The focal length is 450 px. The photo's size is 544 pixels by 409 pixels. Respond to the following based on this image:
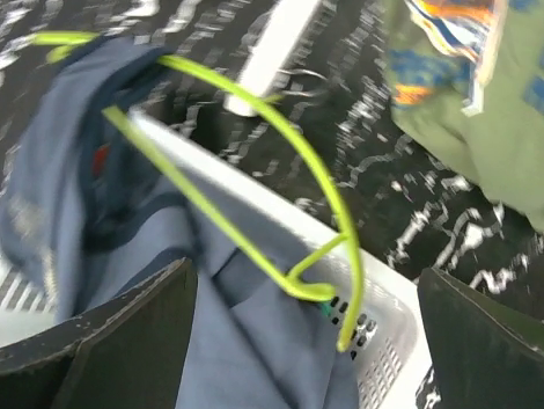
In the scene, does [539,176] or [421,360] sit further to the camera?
[421,360]

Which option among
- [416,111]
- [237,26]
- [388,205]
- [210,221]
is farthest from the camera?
[237,26]

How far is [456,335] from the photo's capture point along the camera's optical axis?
4.18 inches

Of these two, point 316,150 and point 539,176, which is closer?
point 539,176

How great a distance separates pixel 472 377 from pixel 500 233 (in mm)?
316

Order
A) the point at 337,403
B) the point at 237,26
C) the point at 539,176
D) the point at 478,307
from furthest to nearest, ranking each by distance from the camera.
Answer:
1. the point at 237,26
2. the point at 337,403
3. the point at 539,176
4. the point at 478,307

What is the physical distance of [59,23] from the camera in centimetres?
57.8

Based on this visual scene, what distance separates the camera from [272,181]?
44.9cm

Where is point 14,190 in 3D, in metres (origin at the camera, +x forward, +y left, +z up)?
(0.399, 0.217, 0.011)

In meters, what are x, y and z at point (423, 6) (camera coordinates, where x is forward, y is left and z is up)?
(0.343, -0.116, 0.152)

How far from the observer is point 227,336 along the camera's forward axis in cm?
30.6

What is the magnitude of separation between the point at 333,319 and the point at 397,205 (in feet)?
0.388

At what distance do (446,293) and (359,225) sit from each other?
0.986 ft

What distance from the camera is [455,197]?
0.390 meters

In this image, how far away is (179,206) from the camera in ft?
1.179

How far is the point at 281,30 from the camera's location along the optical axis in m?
0.456

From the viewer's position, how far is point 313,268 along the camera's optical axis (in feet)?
1.159

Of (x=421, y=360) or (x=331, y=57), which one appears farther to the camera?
(x=331, y=57)

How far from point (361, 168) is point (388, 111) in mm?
60

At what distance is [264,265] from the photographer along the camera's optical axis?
10.78 inches

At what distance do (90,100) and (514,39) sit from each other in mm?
313

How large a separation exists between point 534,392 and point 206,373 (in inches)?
10.22

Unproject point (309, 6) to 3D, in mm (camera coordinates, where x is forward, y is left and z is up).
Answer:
(458, -38, 199)
